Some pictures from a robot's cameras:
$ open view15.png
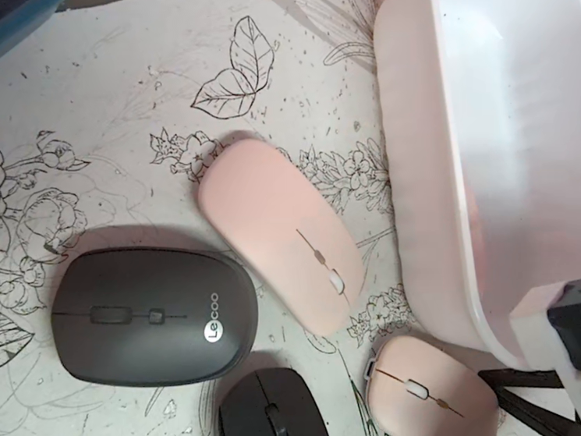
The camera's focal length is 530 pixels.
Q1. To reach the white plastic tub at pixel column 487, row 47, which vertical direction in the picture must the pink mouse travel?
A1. Up

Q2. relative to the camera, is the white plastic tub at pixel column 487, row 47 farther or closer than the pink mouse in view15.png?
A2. Farther

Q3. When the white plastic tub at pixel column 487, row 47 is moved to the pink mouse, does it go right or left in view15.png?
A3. Left

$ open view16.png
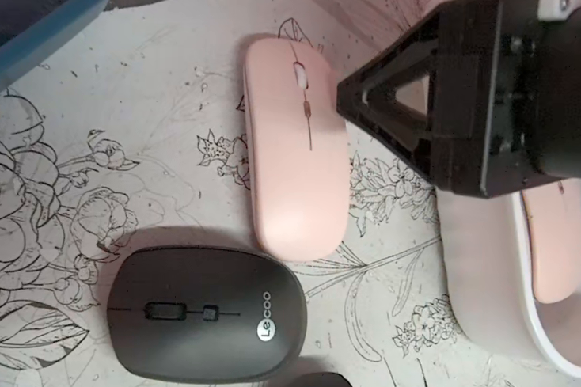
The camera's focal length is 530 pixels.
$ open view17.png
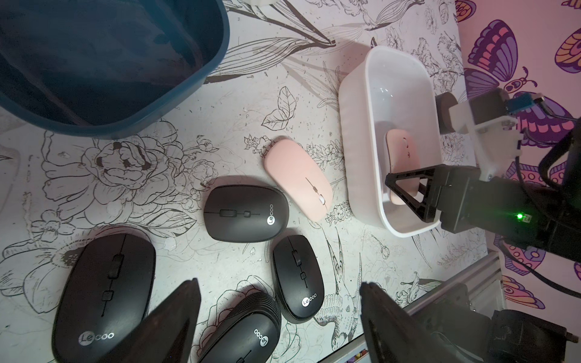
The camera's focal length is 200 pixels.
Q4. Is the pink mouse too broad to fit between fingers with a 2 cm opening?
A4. Yes

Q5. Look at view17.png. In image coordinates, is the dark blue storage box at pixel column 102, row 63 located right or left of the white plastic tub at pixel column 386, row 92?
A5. Left

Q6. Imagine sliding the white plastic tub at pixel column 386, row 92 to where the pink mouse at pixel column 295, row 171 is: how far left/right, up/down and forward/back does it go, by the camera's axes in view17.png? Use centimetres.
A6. Left 16.9 cm, down 13.5 cm, back 11.0 cm

